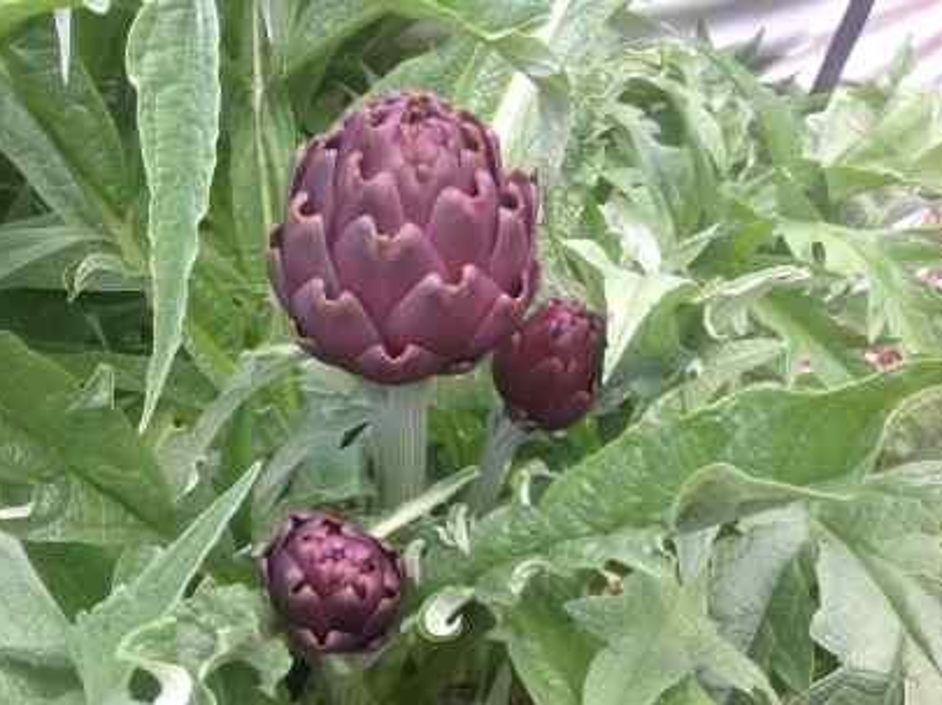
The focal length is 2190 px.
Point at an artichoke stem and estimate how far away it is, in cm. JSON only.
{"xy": [398, 440], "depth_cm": 79.2}
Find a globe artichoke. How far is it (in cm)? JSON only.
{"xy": [405, 240], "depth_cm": 69.6}
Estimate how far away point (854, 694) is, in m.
0.855
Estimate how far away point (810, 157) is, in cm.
105.2
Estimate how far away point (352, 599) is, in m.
0.732
